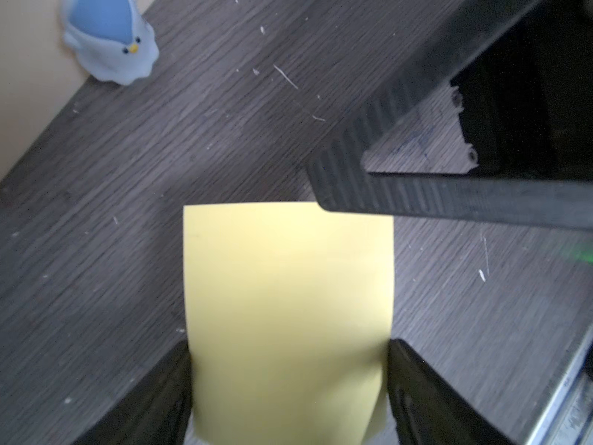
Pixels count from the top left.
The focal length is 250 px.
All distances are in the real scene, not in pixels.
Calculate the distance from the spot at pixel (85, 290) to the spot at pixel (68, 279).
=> 0.8 centimeters
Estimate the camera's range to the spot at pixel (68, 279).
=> 10.2 centimeters
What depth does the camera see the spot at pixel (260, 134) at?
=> 12.7 centimeters
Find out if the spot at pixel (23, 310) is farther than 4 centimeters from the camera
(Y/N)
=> Y
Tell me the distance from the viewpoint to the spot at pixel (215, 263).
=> 7.8 centimeters
